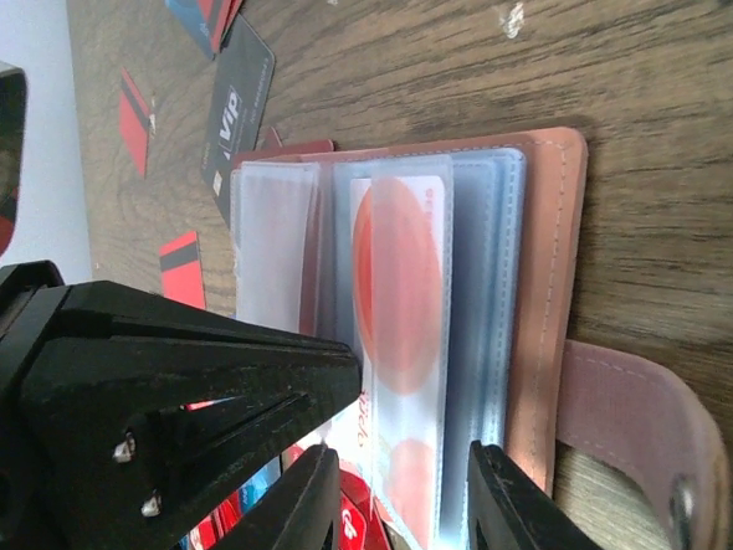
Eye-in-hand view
<question>camera-relative depth of the dark grey card seen at (244, 73) versus the red VIP card seen at (133, 111): farther or closer?</question>
<answer>closer</answer>
<question>Which horizontal direction in the frame leads the dark grey card seen at (244, 73) to the red VIP card seen at (133, 111)?</question>
<answer>left</answer>
